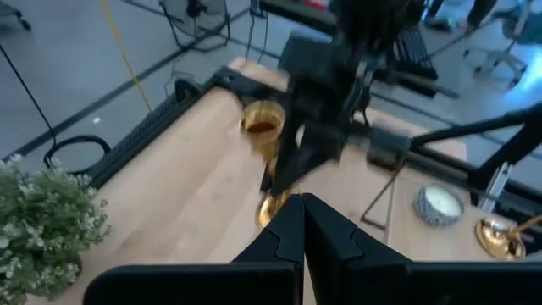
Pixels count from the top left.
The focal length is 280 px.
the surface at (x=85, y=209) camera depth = 34 cm
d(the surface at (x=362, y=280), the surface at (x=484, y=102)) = 337 cm
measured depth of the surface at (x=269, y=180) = 25 cm
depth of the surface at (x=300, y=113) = 26 cm
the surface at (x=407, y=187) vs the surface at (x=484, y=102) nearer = the surface at (x=407, y=187)
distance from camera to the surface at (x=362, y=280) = 5 cm
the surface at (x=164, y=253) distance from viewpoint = 47 cm
